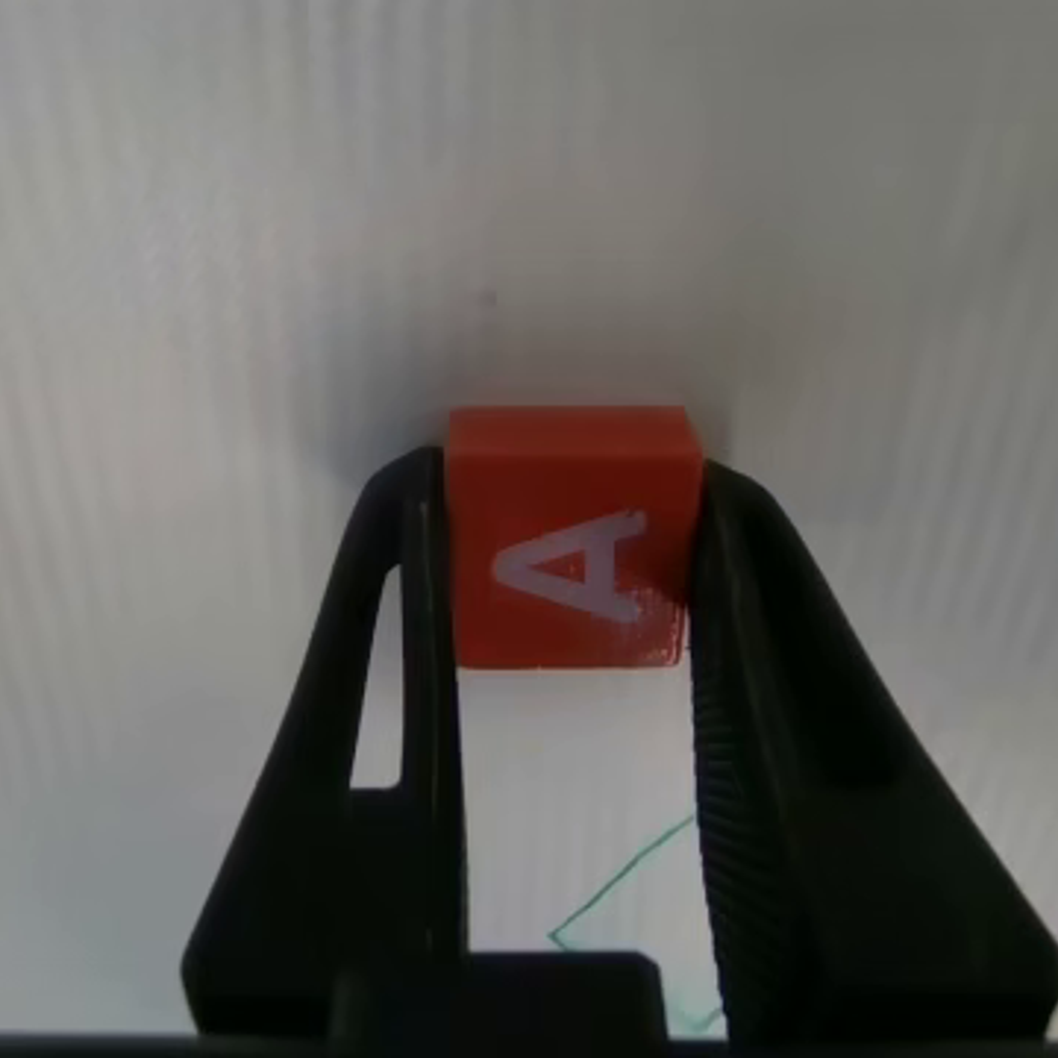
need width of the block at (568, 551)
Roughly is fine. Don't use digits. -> Three centimetres
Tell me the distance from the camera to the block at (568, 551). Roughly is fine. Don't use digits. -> Eleven centimetres
